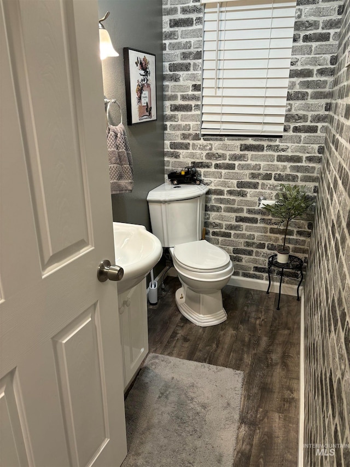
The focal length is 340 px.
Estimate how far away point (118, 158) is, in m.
1.938
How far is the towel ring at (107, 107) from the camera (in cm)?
195.8
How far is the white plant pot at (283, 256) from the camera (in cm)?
271.9
